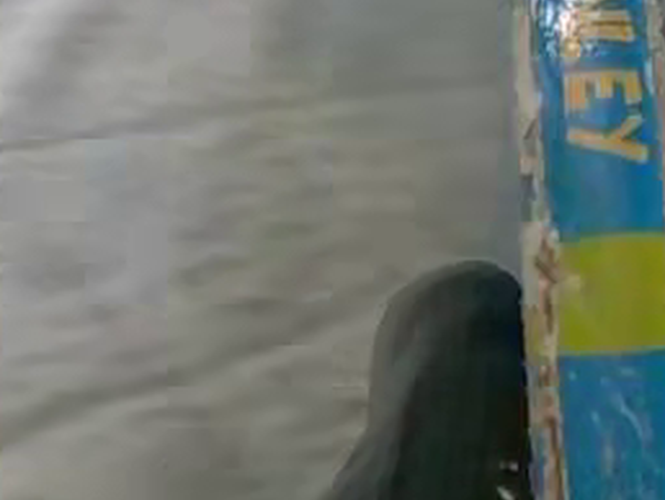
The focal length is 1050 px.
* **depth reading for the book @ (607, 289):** 6.1 cm
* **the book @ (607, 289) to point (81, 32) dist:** 36.3 cm
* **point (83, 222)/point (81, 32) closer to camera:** point (83, 222)
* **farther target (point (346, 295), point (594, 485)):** point (346, 295)
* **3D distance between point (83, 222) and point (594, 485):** 27.2 cm
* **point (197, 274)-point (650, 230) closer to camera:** point (650, 230)
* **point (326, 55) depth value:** 43.4 cm
